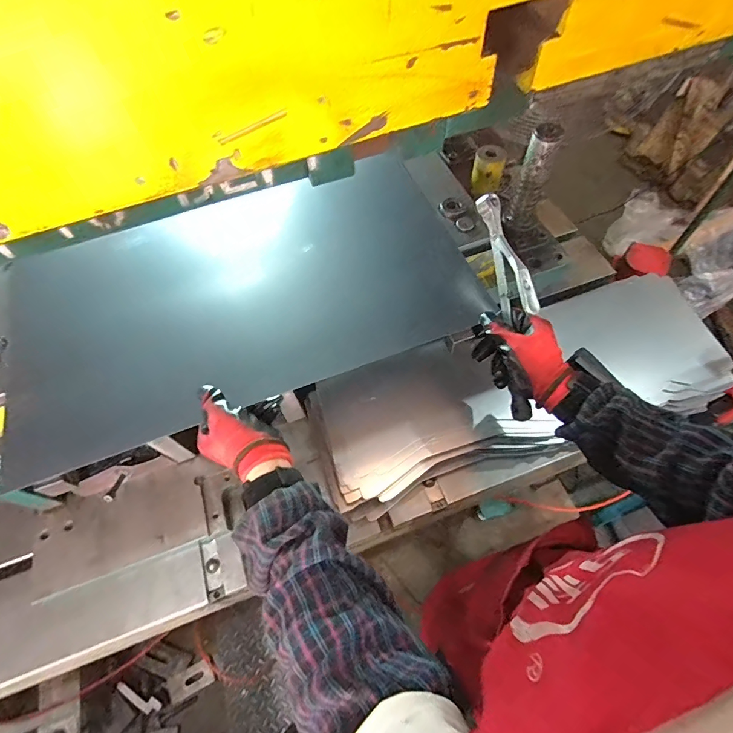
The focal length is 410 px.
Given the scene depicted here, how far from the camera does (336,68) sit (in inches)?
6.33

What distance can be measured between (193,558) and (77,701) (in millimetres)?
1115

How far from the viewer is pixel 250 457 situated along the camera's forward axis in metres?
0.42

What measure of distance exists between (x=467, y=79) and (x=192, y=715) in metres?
1.86

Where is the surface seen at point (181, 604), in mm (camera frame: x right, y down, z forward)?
(-300, 386, 665)

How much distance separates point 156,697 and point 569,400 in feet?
5.57

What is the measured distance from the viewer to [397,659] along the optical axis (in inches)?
12.15

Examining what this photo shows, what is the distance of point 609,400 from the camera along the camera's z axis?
420mm

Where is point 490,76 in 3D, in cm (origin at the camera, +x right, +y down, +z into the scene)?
(5.5, -12.9, 18.3)

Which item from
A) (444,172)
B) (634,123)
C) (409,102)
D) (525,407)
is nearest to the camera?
(409,102)

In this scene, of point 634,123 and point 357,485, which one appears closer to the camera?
point 357,485

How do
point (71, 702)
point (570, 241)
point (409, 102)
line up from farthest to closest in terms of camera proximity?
1. point (71, 702)
2. point (570, 241)
3. point (409, 102)

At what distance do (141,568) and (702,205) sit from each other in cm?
291.7

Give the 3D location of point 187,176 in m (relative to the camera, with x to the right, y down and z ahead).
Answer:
(-0.076, -0.081, 0.175)

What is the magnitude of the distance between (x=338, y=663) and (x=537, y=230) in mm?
615

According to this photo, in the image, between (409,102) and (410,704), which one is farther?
(410,704)

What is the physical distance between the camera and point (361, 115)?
0.18m

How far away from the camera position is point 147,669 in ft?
4.65

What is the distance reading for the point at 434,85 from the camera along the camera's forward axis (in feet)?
0.58

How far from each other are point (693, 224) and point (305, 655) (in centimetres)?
278.3

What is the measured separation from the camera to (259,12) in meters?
0.15

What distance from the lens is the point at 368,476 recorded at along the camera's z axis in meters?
0.60

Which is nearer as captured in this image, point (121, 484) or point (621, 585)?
point (621, 585)
